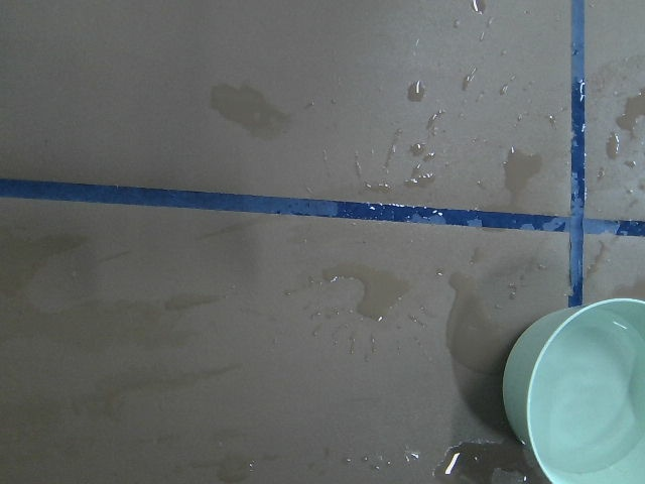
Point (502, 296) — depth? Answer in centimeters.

29.9 cm.

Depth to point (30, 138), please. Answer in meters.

0.252 m.

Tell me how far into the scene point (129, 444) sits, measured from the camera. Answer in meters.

0.257 m.

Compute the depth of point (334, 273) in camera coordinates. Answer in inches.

11.0 in.

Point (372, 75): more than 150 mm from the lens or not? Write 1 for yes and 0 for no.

1

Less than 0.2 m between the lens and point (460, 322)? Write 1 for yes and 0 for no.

0

